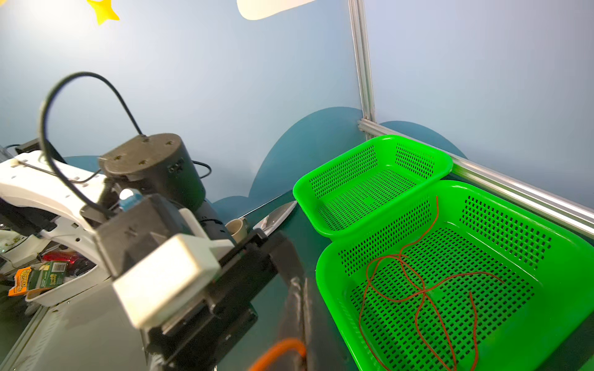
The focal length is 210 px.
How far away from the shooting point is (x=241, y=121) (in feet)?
2.270

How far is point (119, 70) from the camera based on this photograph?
534 millimetres

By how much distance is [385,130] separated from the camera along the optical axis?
74.5cm

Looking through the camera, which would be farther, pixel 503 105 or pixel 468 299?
pixel 503 105

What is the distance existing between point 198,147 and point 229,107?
0.157 m

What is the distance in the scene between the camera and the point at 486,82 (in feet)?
1.473

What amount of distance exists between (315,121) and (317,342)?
0.758 metres

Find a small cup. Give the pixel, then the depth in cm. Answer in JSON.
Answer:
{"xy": [237, 228], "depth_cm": 64.7}

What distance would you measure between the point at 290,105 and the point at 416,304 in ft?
2.019

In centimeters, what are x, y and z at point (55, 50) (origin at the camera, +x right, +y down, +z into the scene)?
(-56.1, -26.6, 48.0)

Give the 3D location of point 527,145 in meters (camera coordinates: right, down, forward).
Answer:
(0.472, -0.054, 0.424)

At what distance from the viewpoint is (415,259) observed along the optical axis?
17.94 inches

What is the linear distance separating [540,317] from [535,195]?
0.207 m

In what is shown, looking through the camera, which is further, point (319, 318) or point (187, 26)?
point (187, 26)

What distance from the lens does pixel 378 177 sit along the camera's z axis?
2.289 feet

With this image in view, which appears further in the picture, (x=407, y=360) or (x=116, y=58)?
(x=116, y=58)

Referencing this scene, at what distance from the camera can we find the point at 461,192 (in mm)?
454

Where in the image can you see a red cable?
[417, 289]

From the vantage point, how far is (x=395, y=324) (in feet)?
1.240
